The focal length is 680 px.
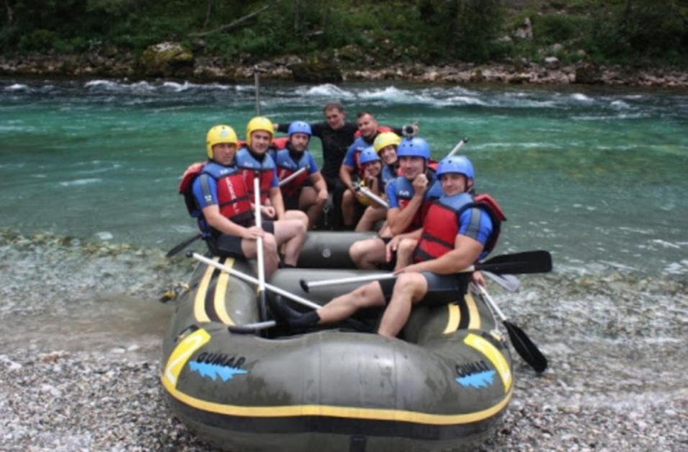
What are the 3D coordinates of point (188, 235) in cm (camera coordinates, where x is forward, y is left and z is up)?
(842, 193, -12)

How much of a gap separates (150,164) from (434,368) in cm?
1010

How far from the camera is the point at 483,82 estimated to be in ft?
78.2

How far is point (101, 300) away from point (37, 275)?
3.37 ft

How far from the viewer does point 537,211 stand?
951cm

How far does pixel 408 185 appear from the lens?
5.06 m

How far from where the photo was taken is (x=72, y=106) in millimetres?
18484

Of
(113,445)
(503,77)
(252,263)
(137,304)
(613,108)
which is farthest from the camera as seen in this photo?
(503,77)

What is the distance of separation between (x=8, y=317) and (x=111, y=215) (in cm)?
358

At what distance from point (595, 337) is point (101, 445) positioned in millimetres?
3856

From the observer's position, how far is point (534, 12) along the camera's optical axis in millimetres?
28703

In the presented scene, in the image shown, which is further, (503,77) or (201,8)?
(201,8)

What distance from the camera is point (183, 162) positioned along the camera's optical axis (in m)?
12.5

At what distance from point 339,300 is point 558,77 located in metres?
21.8

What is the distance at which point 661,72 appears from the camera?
24578 millimetres

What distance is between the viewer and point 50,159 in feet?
41.7

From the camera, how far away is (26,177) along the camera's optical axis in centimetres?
1127

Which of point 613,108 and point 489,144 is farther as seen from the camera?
point 613,108

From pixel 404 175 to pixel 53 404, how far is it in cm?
282

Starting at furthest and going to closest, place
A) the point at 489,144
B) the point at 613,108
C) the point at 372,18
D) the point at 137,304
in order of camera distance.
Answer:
the point at 372,18
the point at 613,108
the point at 489,144
the point at 137,304

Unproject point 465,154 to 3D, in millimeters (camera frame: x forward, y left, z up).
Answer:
(13266, -2381, 1391)

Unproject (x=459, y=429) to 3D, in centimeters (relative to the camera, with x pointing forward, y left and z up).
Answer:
(326, -55, -98)
